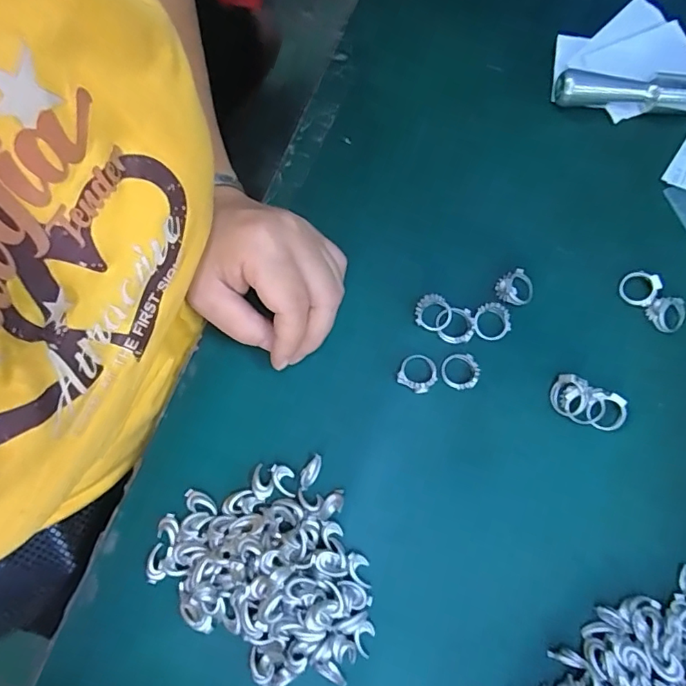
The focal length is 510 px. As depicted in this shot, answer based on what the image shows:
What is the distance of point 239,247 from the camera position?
0.257 meters

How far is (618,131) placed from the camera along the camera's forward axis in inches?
13.40

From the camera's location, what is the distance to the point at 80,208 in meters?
0.188

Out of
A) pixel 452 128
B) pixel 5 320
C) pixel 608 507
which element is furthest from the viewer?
pixel 452 128

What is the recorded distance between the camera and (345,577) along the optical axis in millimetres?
274

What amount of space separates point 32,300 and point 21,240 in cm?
2.1

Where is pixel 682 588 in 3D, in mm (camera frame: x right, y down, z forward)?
(184, 133, 275)

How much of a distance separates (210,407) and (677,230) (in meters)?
0.312

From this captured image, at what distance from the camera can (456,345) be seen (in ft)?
1.010

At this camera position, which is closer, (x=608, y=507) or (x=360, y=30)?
(x=608, y=507)

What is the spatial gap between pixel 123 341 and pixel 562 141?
0.996 feet

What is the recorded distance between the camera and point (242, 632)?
0.885ft

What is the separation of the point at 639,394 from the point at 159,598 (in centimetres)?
29.8

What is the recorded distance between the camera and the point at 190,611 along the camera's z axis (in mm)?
272

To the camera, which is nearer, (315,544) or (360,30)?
(315,544)

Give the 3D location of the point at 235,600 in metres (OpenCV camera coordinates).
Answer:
(-0.057, 0.136, 0.268)

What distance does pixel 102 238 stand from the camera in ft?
0.652

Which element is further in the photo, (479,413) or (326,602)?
(479,413)

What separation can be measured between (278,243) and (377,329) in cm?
8.7

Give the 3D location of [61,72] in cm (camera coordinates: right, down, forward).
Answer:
(-8.9, -8.6, 16.1)

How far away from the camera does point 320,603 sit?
26.4 centimetres

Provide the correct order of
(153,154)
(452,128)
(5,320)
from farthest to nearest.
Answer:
(452,128)
(153,154)
(5,320)

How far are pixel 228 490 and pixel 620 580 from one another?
8.83 inches
